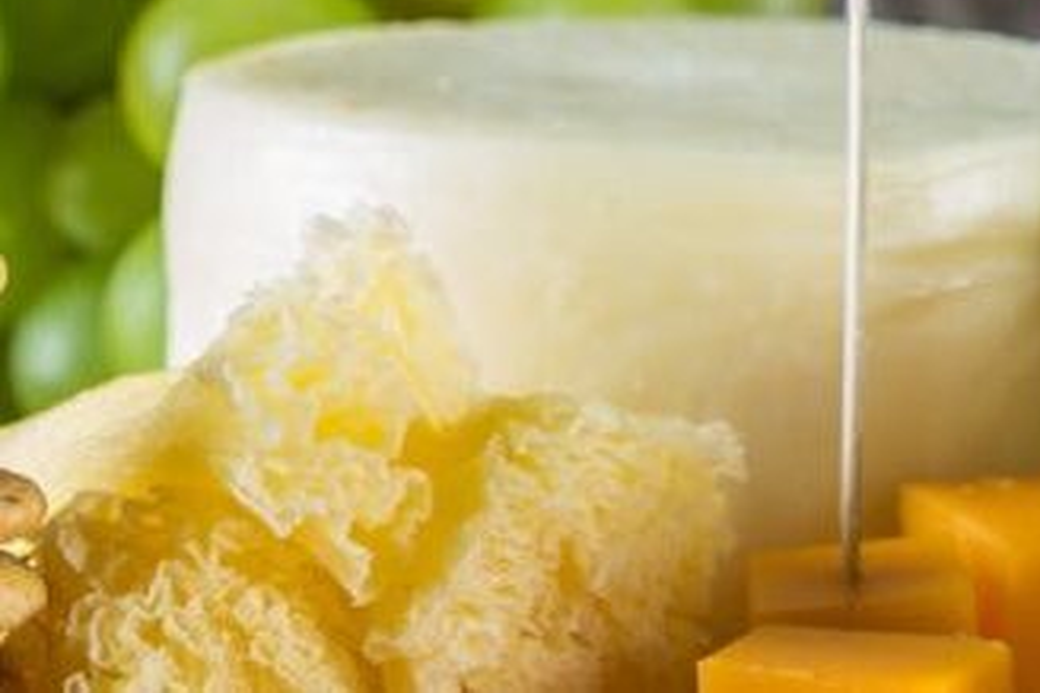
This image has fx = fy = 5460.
Seen from the camera, the green grape at (221, 33) lies at a depth of 616 millimetres.
Comparing the surface at (182, 46) with the cheddar cheese cube at (879, 592), the object at greater depth is the surface at (182, 46).
The distance between the lens and the round soft cheese at (682, 230) is 517 millimetres.
Along the camera's viewing axis, the surface at (450, 103) is 540 millimetres out.
Taking depth into account, the green grape at (221, 33) and the cheddar cheese cube at (879, 592) are 167 millimetres apart.
As for the surface at (262, 4) and the surface at (405, 144), the farther away is the surface at (262, 4).
Between the surface at (262, 4) and the round soft cheese at (682, 230), the distance is 114 millimetres.
